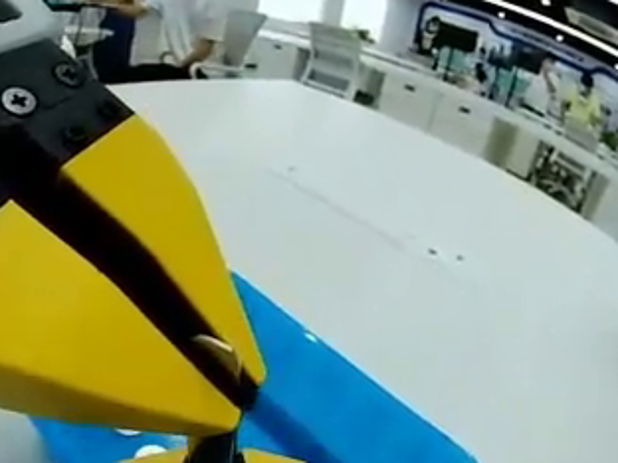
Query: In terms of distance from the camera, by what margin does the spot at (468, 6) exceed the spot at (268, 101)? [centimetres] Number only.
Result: 443.0
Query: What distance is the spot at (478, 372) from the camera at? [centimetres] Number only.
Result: 27.7
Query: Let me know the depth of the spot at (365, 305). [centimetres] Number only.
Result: 31.2
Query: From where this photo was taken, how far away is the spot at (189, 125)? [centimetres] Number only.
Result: 57.9
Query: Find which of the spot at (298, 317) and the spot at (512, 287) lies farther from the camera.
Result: spot at (512, 287)
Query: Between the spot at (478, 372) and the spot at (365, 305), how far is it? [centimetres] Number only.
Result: 10.1
